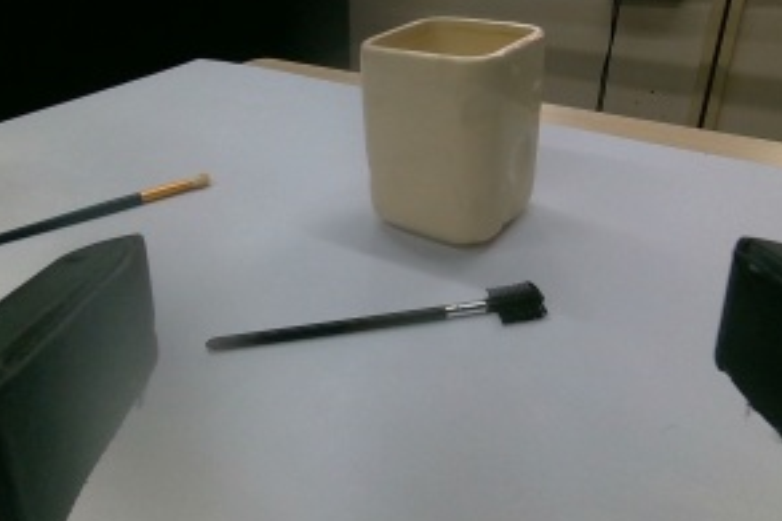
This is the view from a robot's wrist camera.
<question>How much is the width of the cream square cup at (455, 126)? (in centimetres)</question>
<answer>9.8</answer>
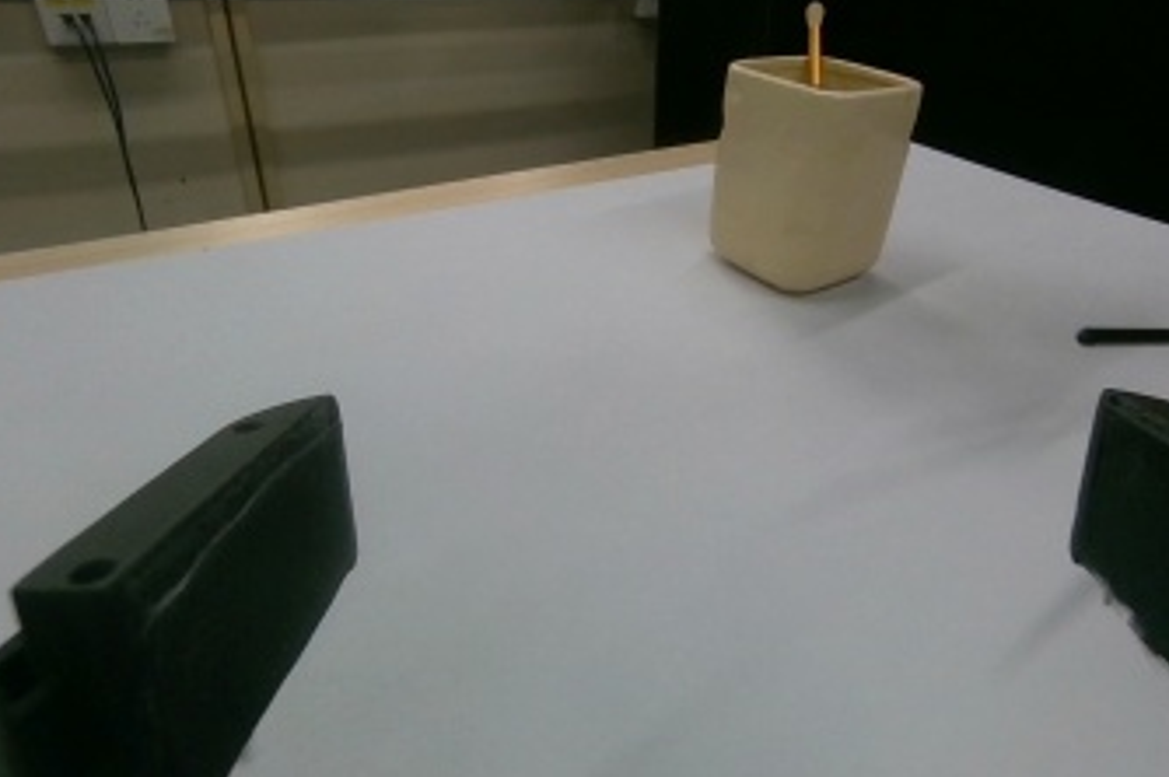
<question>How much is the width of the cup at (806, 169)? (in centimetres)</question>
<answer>10.0</answer>
